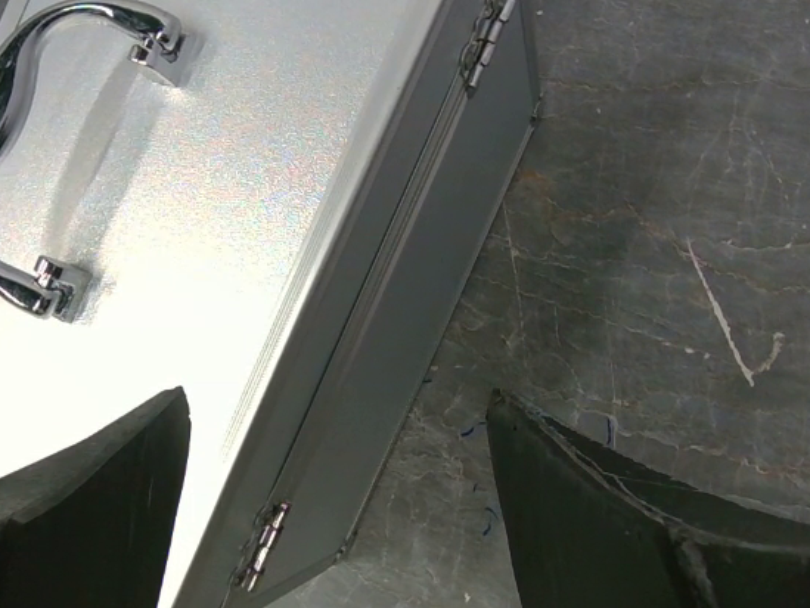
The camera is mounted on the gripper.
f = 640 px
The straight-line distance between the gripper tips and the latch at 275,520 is 7.7 cm.
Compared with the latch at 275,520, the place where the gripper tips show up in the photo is higher.
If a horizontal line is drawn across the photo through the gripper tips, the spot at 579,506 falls below it.
